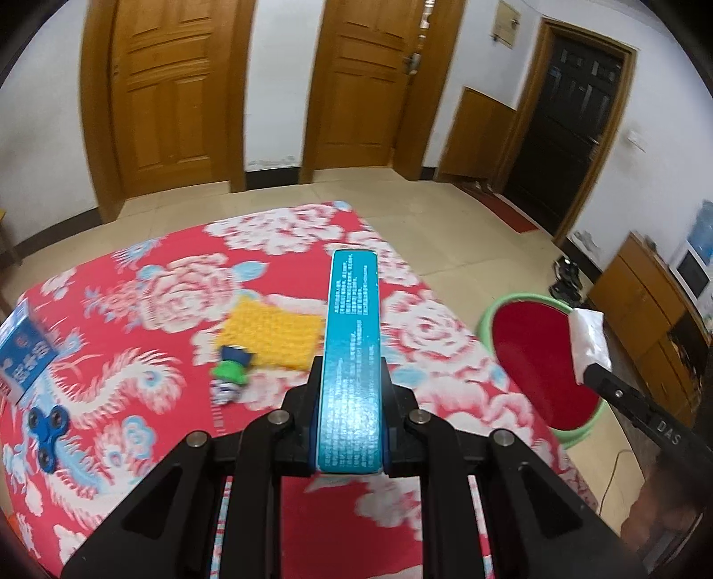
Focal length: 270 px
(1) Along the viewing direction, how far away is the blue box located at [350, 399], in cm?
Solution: The distance between the lens and the blue box located at [350, 399] is 7.9 centimetres.
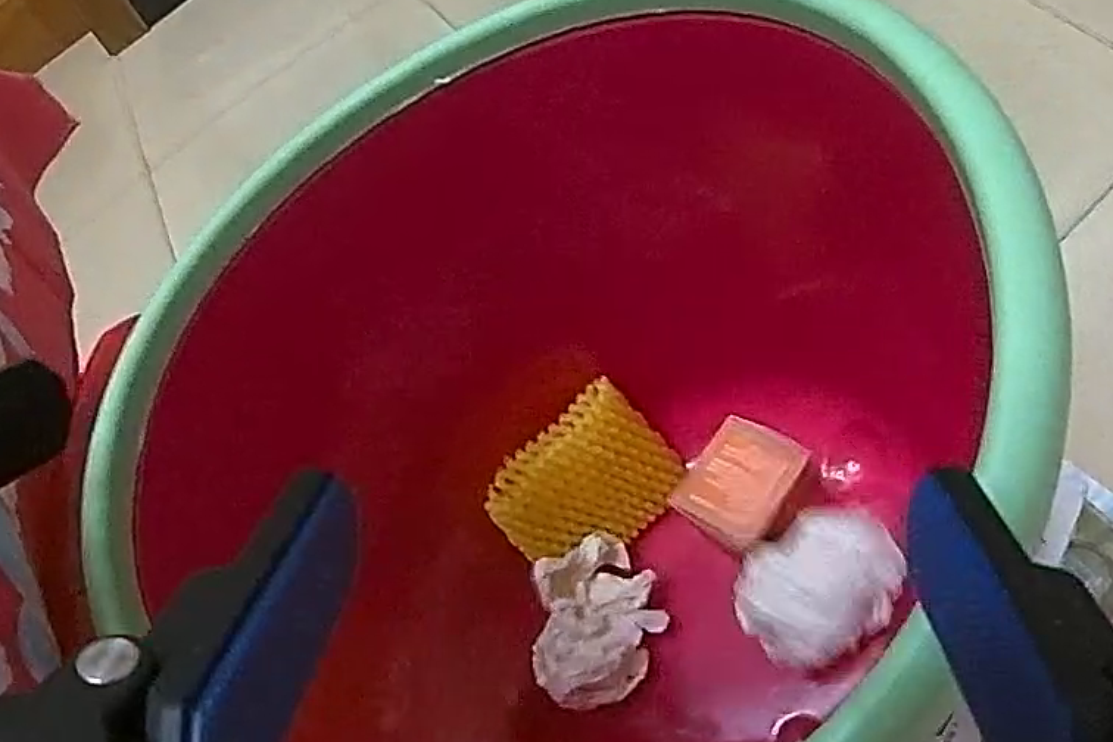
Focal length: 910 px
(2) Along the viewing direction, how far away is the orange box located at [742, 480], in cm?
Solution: The distance between the lens and the orange box located at [742, 480] is 37.0 centimetres.
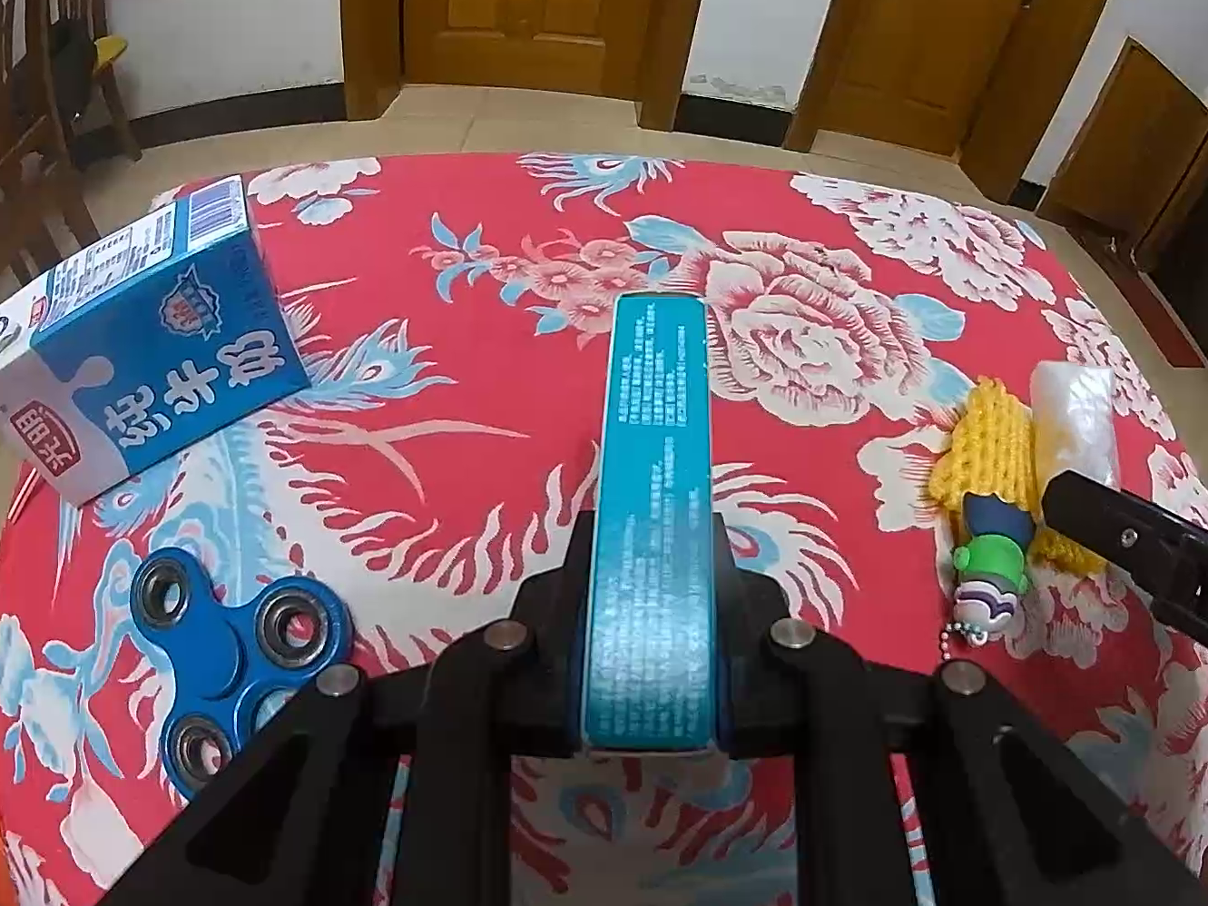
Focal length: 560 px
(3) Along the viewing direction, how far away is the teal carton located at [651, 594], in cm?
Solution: The distance between the lens and the teal carton located at [651, 594] is 8.0 centimetres.
